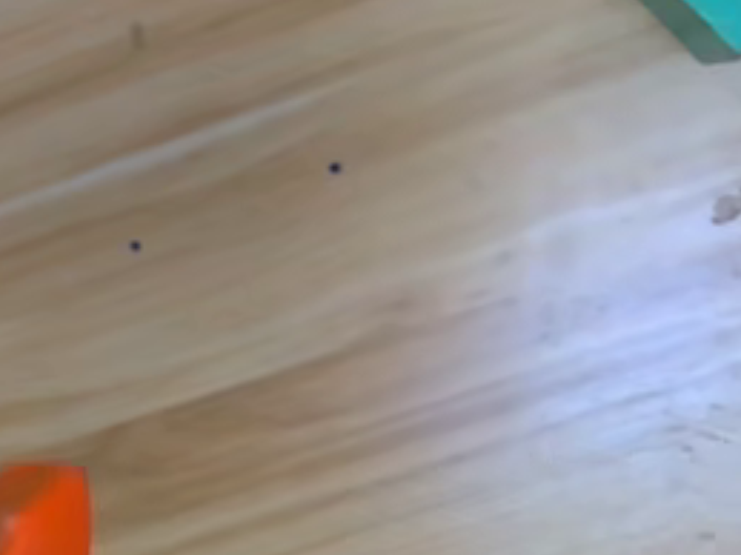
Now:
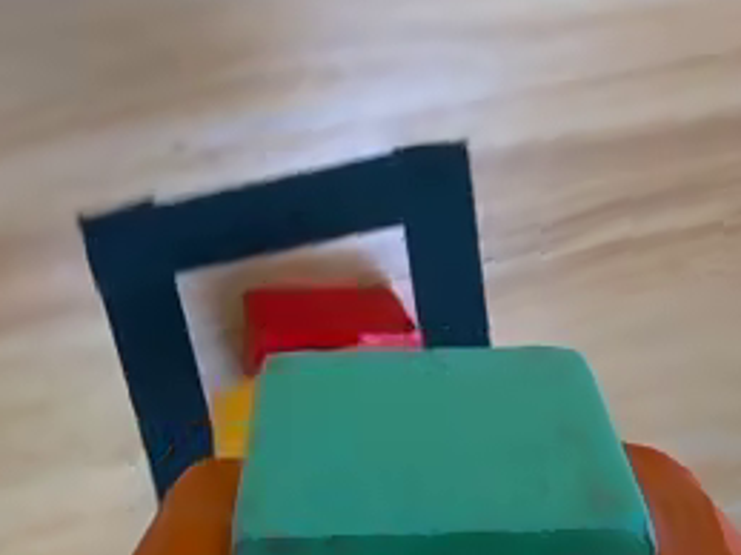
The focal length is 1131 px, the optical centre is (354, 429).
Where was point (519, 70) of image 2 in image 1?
out of view
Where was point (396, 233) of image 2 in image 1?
out of view
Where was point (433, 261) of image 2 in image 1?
out of view
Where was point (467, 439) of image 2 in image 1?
out of view
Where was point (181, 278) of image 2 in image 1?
out of view
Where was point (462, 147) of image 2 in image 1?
out of view
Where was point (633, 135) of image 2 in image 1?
out of view
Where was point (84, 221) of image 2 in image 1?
out of view
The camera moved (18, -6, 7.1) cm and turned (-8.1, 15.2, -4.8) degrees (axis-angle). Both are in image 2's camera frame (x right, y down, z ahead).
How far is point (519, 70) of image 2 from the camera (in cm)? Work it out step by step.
Same point in image 1: out of view, so can't triangulate
Estimated depth ≈ 29.0 cm
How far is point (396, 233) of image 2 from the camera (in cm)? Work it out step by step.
Same point in image 1: out of view, so can't triangulate
Estimated depth ≈ 30.2 cm
